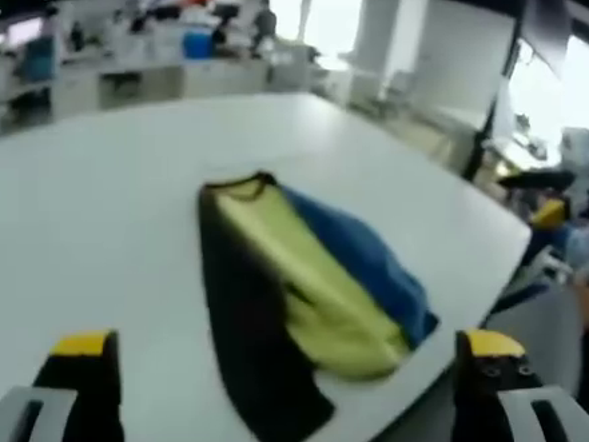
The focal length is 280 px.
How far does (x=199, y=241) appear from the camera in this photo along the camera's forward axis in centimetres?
42.9

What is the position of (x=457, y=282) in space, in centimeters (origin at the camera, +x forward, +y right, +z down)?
(44.6, 29.4, 11.1)

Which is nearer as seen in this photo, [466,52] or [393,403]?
[393,403]

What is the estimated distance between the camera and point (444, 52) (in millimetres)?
3812

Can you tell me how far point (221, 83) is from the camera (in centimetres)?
225.1

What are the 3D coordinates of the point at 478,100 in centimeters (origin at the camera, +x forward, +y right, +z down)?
(371.9, 309.7, -197.6)

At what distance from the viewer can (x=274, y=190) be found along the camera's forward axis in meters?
0.57

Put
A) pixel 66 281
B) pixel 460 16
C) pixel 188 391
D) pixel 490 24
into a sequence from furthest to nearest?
pixel 460 16
pixel 490 24
pixel 66 281
pixel 188 391

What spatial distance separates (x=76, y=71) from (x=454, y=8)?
5.43 metres

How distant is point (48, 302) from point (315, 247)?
1.382 feet

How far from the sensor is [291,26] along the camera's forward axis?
5139 millimetres

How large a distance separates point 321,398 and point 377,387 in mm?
70

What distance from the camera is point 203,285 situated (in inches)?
14.36

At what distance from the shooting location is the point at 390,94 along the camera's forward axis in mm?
3598

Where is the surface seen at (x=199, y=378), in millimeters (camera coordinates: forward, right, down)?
(263, -101, 172)

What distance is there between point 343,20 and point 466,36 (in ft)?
7.53

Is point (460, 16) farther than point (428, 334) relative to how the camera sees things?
Yes

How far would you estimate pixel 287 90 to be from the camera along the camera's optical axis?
2.42 metres

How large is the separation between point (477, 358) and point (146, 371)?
310 millimetres

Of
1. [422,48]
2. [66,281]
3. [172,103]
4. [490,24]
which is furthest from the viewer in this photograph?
[422,48]

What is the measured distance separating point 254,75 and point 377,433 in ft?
8.91

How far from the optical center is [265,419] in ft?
0.78

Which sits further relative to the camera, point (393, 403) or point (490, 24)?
point (490, 24)
